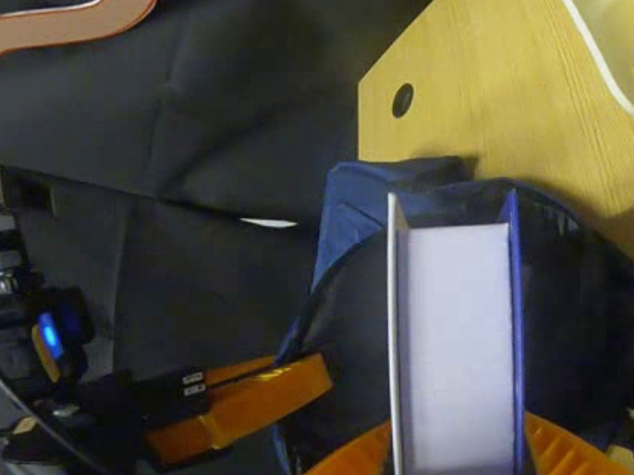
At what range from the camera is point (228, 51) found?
0.665 meters

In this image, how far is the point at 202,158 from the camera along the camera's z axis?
0.881 m

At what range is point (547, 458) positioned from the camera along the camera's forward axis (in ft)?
0.339

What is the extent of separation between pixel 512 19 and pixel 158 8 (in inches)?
17.30

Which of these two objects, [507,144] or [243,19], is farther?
[243,19]

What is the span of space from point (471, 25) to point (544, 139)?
0.754ft

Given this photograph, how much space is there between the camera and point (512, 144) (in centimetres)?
44.2

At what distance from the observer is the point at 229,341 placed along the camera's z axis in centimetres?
94.6

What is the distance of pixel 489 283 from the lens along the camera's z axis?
0.127m

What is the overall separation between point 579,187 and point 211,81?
1.865 ft

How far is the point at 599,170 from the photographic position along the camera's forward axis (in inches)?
13.29

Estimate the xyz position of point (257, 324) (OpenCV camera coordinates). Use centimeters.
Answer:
(-12.4, 19.6, 97.8)

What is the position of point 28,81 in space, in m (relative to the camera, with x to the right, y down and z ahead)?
(-0.465, -0.255, 0.637)

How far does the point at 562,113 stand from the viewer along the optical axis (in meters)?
0.380

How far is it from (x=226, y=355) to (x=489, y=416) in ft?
2.859

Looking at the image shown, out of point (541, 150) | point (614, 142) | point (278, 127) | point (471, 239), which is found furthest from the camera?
point (278, 127)

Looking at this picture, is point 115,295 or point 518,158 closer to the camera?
point 518,158

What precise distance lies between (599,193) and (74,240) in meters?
0.894

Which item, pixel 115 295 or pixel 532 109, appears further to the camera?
pixel 115 295

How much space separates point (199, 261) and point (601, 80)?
80.8cm

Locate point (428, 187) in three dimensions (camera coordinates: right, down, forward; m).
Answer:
(0.100, -0.052, 0.438)

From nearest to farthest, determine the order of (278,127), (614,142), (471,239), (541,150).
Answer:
(471,239) → (614,142) → (541,150) → (278,127)

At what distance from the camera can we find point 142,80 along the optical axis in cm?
68.3
